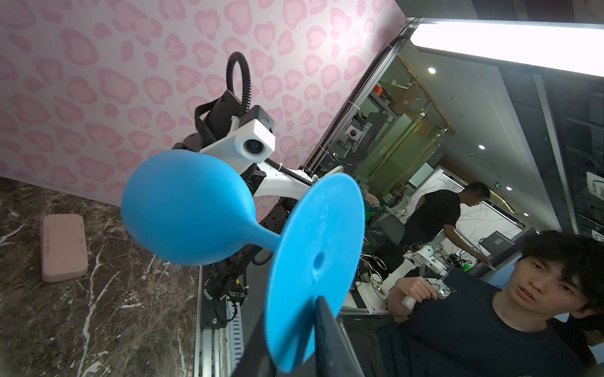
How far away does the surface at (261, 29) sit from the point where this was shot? 59.4 cm
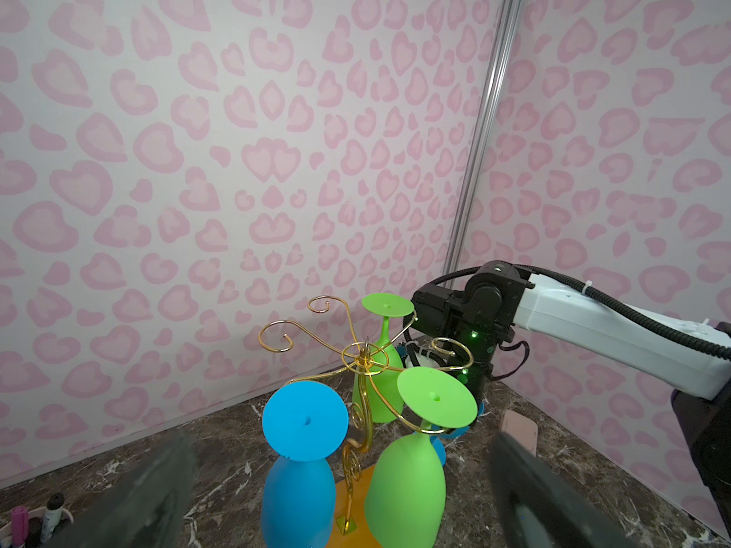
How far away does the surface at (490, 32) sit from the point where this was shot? 81.1 cm
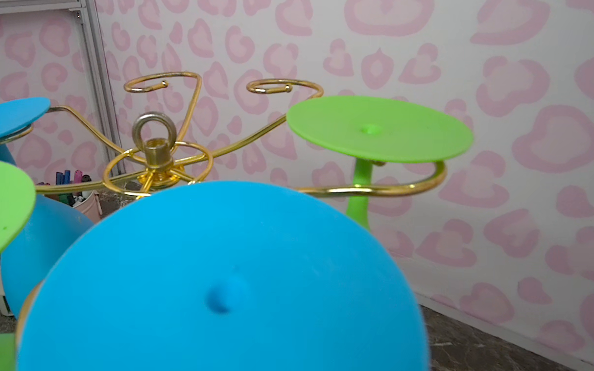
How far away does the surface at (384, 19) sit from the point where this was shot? 43.2 cm
